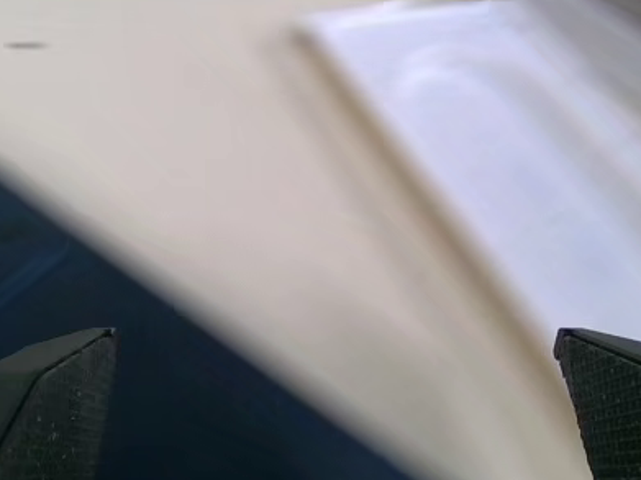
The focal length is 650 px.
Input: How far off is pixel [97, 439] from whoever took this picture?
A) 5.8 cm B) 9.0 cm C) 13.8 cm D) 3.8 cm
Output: B
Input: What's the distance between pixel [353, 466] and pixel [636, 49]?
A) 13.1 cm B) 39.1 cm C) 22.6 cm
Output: C
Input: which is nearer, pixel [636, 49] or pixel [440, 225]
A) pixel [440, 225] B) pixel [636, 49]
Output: A
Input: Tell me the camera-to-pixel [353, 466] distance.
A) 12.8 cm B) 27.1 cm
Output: A
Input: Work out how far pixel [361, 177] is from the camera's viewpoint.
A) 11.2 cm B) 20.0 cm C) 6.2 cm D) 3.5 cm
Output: B
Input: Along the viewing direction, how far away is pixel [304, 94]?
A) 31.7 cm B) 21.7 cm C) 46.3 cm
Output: B
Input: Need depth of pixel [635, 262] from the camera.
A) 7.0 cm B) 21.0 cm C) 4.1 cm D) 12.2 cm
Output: B
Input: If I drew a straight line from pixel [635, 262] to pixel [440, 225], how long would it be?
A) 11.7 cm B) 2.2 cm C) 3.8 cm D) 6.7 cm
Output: D
